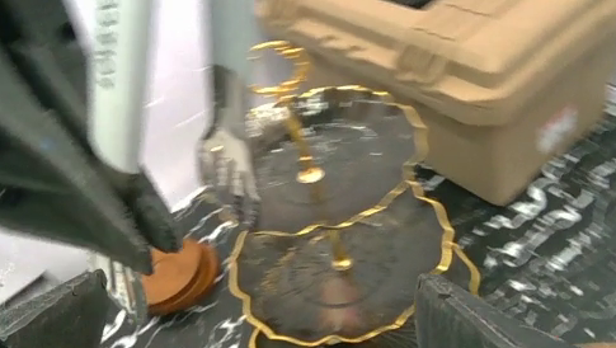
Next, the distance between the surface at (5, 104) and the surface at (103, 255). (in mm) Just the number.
56

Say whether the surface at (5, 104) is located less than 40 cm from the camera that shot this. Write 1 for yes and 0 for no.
1

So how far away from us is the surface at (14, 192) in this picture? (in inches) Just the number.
7.8

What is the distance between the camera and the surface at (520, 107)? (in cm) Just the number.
54.7

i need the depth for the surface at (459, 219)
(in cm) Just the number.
67.1

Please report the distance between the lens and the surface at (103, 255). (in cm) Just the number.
18.2

